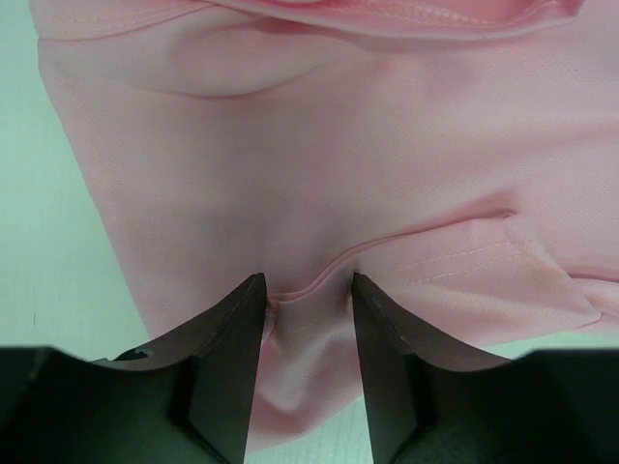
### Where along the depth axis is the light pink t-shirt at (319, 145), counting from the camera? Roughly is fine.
139 mm

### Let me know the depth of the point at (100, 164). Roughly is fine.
144 mm

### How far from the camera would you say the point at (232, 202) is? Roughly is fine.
144 mm

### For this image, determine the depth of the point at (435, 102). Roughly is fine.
135 mm

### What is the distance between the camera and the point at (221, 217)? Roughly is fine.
144 mm

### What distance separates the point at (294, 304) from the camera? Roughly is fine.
145 mm

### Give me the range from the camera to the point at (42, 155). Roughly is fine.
151 mm

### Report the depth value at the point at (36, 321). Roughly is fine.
158 mm

